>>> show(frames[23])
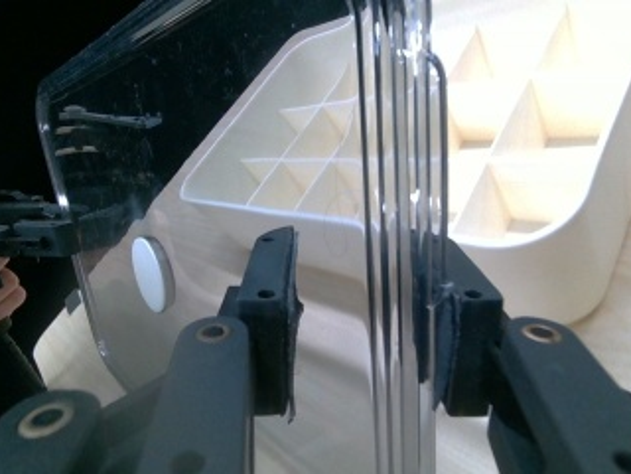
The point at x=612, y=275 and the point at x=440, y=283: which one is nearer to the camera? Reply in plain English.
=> Looks like the point at x=440, y=283.
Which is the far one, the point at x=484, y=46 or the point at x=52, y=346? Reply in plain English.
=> The point at x=52, y=346, by depth.
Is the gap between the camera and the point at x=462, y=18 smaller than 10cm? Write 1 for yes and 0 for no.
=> 0
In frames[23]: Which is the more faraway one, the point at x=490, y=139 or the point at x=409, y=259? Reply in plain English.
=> The point at x=490, y=139, it's more distant.
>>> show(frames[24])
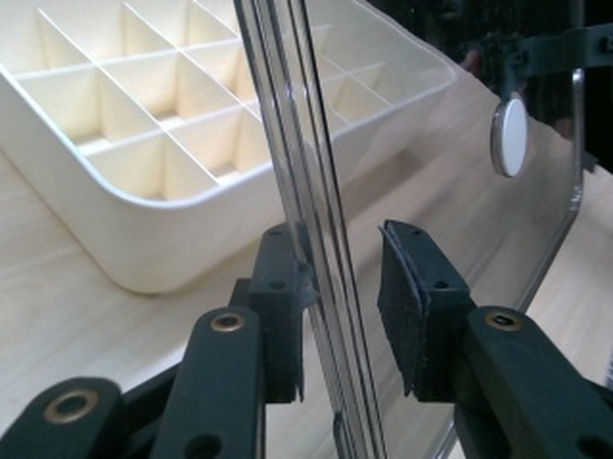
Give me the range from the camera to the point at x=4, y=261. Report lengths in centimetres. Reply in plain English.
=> It's 19.4cm away.
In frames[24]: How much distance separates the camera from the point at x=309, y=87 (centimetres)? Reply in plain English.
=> Approximately 7.5cm.
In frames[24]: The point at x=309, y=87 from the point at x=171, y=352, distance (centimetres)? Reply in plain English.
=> It's about 15.9cm.
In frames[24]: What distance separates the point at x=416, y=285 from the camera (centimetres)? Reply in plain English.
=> That's 8.1cm.
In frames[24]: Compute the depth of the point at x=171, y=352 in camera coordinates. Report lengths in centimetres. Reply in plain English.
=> It's 19.4cm away.
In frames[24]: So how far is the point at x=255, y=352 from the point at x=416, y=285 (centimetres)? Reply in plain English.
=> 3.5cm or so.
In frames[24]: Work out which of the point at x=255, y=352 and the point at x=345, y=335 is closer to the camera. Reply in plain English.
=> That would be the point at x=255, y=352.
